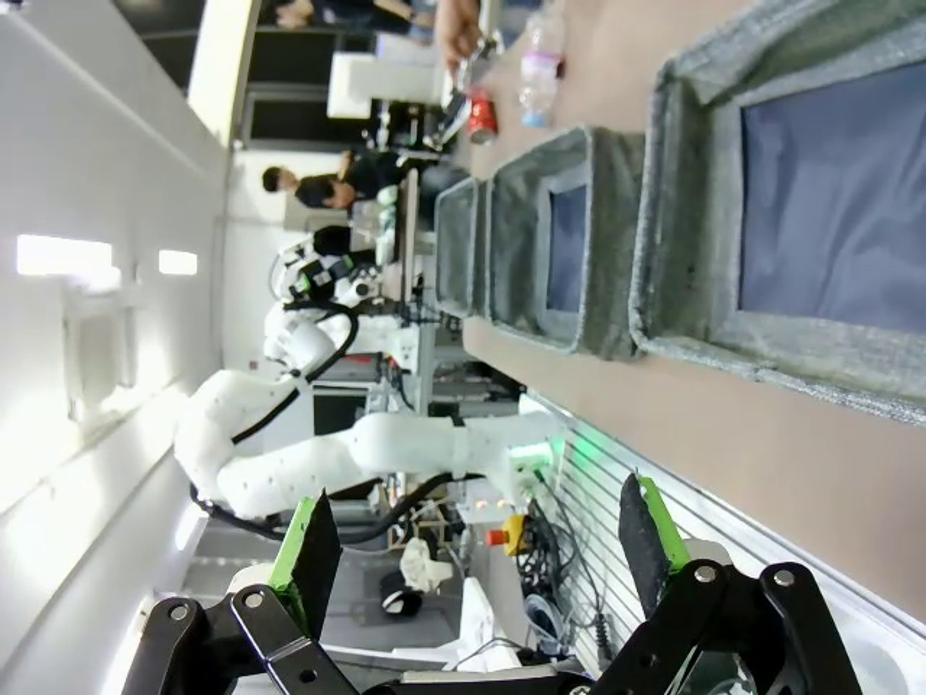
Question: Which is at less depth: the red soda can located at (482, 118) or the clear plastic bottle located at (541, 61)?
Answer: The clear plastic bottle

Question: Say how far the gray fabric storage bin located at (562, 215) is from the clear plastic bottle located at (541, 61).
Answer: 0.224 m

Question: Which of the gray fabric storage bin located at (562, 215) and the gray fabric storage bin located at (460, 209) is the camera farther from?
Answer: The gray fabric storage bin located at (460, 209)

